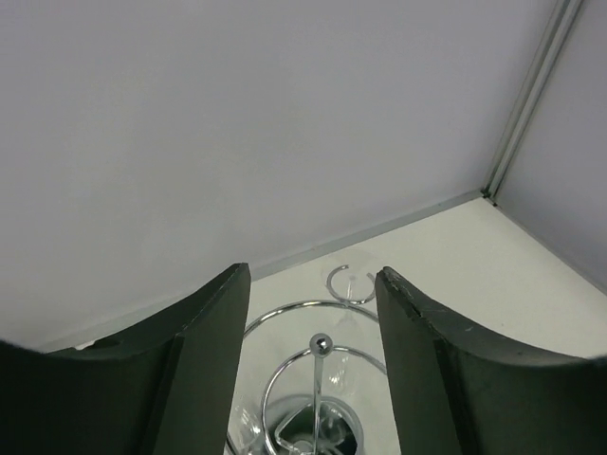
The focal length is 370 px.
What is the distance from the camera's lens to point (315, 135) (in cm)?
53.8

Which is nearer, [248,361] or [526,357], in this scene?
[526,357]

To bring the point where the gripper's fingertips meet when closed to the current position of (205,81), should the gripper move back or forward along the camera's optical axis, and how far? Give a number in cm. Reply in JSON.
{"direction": "forward", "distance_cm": 27.3}

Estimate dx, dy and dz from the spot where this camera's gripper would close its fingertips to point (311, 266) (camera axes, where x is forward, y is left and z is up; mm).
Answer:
(500, -5, -49)

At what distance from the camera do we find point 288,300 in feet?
1.96

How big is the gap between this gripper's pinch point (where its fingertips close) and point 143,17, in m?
0.35

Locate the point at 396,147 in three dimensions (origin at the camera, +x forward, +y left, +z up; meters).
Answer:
(0.629, -0.150, 0.137)

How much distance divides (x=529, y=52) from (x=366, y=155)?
0.34 metres

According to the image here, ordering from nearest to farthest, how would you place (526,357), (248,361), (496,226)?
(526,357) → (248,361) → (496,226)

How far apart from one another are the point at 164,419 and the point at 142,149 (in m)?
0.43

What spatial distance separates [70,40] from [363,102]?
0.36m

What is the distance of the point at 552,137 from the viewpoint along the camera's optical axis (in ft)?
2.21

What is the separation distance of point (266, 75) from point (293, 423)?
0.43m

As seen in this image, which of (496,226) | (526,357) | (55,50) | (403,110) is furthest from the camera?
(496,226)

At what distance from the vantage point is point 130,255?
0.52m

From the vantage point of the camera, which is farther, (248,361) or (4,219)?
(248,361)

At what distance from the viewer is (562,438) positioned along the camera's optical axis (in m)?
0.04

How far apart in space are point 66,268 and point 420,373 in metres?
0.53

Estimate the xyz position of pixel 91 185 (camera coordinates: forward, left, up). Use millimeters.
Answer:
(438, 258, 51)

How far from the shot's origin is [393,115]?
581 millimetres

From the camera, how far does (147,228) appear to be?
508mm

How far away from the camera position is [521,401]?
49 mm

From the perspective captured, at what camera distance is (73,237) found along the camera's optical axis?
1.535 ft

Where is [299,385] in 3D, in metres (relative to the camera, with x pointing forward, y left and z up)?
(0.499, 0.012, -0.212)

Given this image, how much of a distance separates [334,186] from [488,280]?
30.7 centimetres

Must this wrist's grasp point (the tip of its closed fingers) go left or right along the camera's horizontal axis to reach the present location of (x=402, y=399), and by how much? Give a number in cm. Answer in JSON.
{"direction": "right", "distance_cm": 2.6}

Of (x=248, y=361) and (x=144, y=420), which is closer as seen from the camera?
(x=144, y=420)
